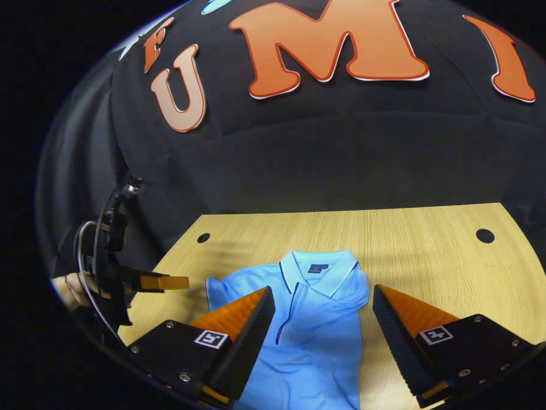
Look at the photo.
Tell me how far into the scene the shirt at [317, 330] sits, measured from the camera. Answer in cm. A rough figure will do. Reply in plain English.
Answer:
Around 24 centimetres.
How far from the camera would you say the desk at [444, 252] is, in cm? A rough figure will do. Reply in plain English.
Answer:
The desk at [444, 252] sits about 27 centimetres away.
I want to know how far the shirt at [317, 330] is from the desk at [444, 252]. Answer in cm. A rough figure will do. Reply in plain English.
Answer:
roughly 30 centimetres
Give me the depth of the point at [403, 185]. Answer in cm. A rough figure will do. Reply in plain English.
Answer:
39 centimetres.
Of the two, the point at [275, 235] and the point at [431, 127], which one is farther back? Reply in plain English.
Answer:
The point at [275, 235] is further.
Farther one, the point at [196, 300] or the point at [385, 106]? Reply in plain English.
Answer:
The point at [196, 300] is deeper.
